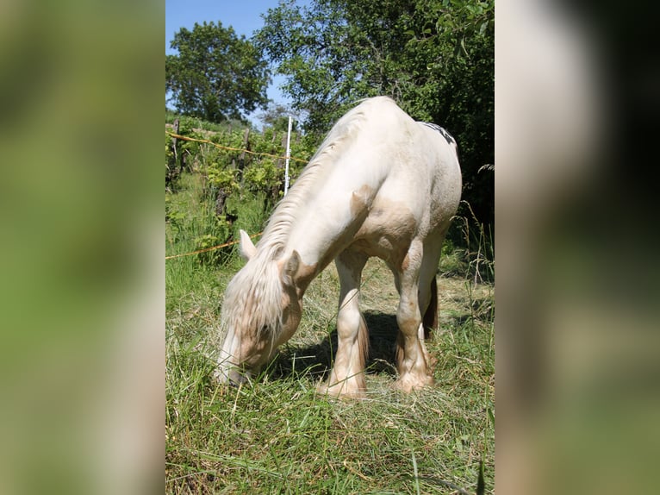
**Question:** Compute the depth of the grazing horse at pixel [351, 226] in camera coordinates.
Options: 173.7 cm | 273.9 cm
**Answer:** 273.9 cm

